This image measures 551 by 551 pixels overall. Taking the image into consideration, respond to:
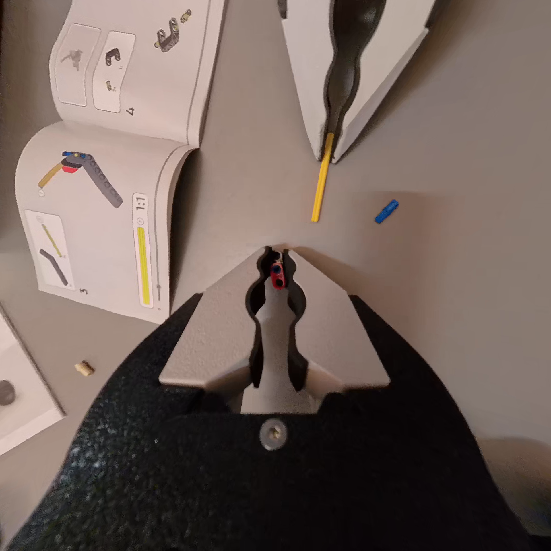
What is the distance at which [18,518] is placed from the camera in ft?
0.61

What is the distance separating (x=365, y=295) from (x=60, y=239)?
20.6 centimetres

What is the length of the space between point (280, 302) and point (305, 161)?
0.311ft

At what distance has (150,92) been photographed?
154 mm

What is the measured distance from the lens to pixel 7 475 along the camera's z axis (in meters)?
0.18

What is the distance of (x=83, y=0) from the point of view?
0.16m

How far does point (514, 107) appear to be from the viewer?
0.14m

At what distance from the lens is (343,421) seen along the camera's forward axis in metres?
0.05

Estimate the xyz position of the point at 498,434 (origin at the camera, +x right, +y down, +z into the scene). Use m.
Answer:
(0.140, 0.100, 0.145)

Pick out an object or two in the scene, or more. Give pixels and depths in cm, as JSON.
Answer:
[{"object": "open instruction booklet", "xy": [118, 149], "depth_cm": 14.5}, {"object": "loose blue pin", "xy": [386, 211], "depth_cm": 14.2}, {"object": "axle", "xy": [322, 184], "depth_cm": 14.7}, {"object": "tan pin", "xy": [83, 368], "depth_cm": 17.1}]

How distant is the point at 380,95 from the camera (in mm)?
116

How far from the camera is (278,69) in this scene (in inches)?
5.91

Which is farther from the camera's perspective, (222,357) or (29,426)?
(29,426)

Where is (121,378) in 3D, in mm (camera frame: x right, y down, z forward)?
(-43, 29, 65)

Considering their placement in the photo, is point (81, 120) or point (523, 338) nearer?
point (523, 338)

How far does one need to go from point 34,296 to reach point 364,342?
236 mm

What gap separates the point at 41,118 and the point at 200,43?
12.9 centimetres

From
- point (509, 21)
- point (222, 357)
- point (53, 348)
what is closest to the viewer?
point (222, 357)
